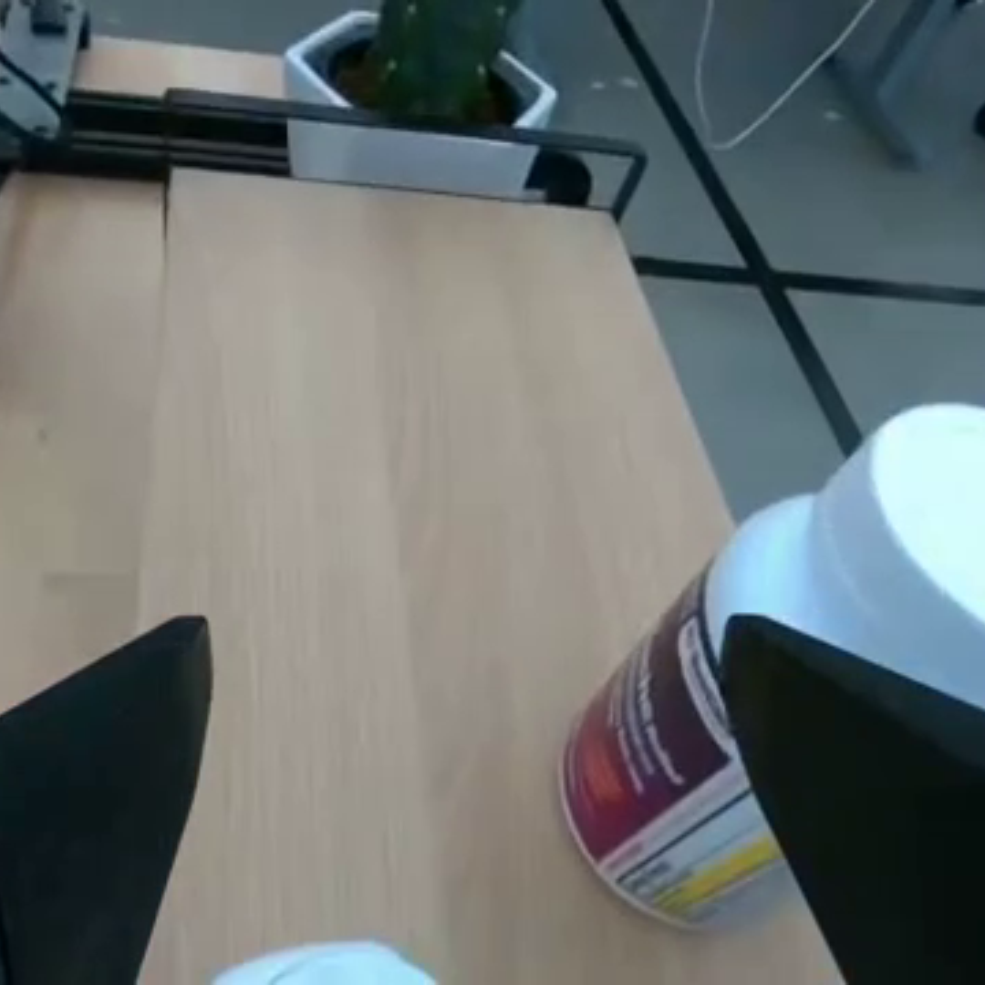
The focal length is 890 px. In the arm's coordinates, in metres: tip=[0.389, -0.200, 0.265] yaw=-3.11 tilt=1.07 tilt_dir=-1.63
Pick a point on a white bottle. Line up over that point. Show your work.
White bottle: pixel (972, 559)
Spot straight below the gripper: (327, 926)
Gap right in the picture ≈ 0.076 m
Gap up in the picture ≈ 0.020 m
Picture right, in the arm's axes = (cos(yaw), sin(yaw)) = (cos(-3.11), sin(-3.11)) = (-1.000, -0.032)
Picture up, in the arm's axes = (-sin(yaw), cos(yaw)) = (0.032, -1.000)
Move = gap right · picture right + gap up · picture up = 0.076 · (-1.000, -0.032) + 0.020 · (0.032, -1.000) = (-0.075, -0.022) m
Goal = tip + move = (0.389, -0.200) + (-0.075, -0.022) = (0.314, -0.222) m
Length of the move = √((-0.075)² + (-0.022)²) = 0.078 m
Already lined up (within 0.02 m)? 0.078 ≥ 0.02, so no
